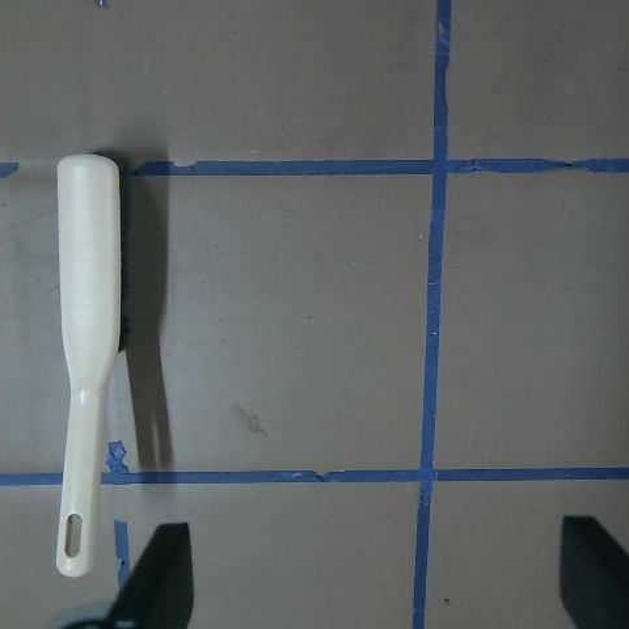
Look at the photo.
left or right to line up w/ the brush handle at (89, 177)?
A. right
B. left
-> B. left
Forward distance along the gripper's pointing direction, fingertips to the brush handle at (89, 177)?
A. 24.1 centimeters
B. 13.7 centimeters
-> A. 24.1 centimeters
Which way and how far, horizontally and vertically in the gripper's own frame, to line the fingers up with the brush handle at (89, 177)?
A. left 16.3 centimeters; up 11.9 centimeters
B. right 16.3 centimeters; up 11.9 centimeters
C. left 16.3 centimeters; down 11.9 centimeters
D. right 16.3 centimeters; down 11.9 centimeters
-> A. left 16.3 centimeters; up 11.9 centimeters
